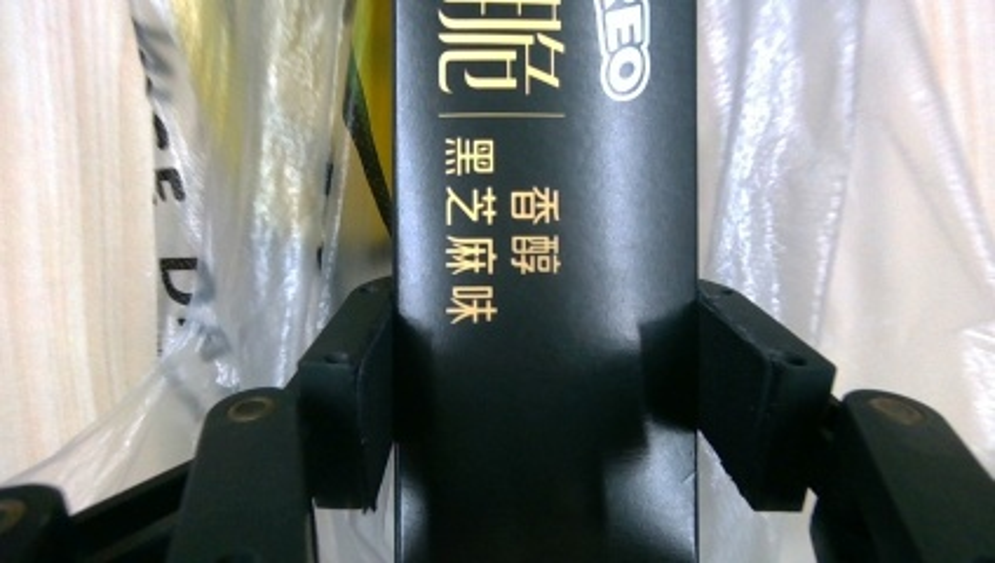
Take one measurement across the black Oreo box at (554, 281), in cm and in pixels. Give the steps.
Actual size ≈ 5.1 cm
Endpoints: (397, 281), (695, 281)
Size in the image = 695 − 397 = 298 px
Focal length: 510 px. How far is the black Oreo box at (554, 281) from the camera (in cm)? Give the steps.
Distance from the camera = focal length × actual size / size in the image = 510 × 5.1 / 298 = 8.7 cm
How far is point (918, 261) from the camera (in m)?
0.152
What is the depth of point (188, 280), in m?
0.127
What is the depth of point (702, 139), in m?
0.146
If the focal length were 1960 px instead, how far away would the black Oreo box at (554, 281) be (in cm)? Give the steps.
Distance from the camera = focal length × actual size / size in the image = 1960 × 5.1 / 298 = 33.5 cm
